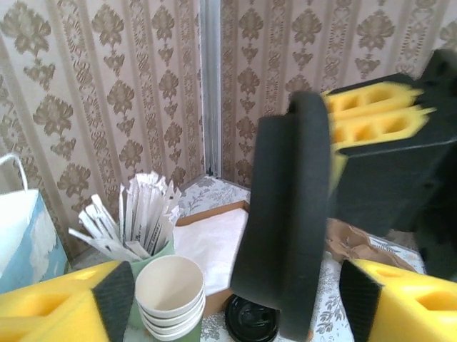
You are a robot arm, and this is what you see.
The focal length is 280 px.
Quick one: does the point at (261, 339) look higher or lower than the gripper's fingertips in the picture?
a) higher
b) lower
b
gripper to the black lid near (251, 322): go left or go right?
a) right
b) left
a
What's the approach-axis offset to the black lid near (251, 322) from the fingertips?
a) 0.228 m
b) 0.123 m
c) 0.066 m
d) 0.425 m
a
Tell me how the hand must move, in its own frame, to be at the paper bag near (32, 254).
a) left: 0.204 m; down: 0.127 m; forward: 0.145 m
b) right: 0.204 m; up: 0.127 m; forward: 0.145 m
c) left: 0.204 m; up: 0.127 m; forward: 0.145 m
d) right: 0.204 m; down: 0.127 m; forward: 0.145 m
a
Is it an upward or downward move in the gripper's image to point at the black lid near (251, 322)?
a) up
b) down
b
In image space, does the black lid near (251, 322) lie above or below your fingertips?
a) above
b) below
b
